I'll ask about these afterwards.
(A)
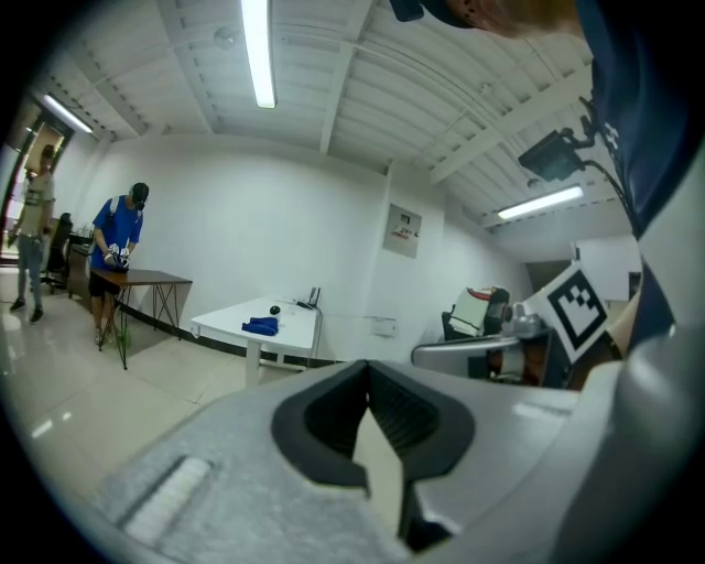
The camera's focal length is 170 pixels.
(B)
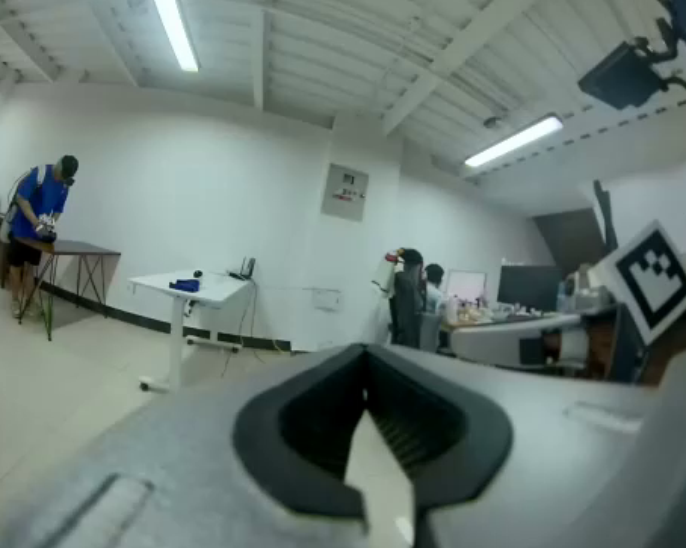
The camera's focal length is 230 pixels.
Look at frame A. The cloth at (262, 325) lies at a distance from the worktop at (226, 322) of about 0.18m.
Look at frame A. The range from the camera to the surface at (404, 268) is 1.81m.
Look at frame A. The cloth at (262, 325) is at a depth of 0.68m.
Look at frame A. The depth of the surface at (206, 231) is 1.40m.
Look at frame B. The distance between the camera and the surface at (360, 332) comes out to 2.38m.
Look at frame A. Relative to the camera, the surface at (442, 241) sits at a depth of 2.23m.
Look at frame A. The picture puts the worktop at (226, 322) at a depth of 0.65m.
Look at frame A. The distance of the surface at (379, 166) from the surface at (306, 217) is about 1.25m.
